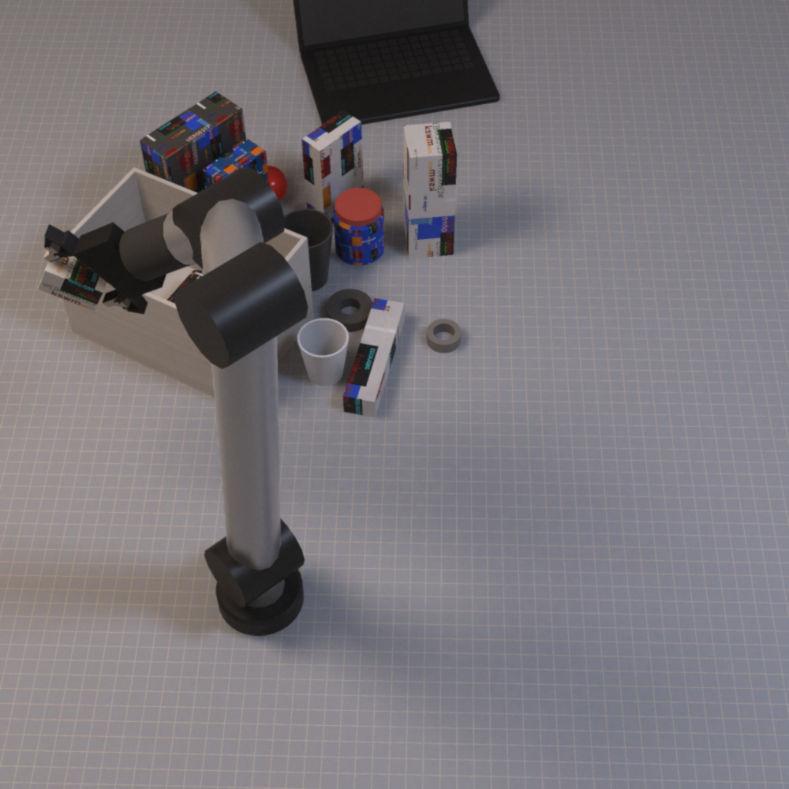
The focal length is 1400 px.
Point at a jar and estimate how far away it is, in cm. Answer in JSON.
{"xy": [359, 226], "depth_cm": 210.6}
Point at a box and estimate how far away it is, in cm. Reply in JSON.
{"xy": [332, 162], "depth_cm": 213.4}
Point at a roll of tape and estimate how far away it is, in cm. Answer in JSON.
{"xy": [443, 327], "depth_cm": 208.1}
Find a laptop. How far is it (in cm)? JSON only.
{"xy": [390, 57], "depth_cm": 246.5}
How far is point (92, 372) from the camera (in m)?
2.05
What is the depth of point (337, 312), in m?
2.09
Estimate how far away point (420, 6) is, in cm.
248.5
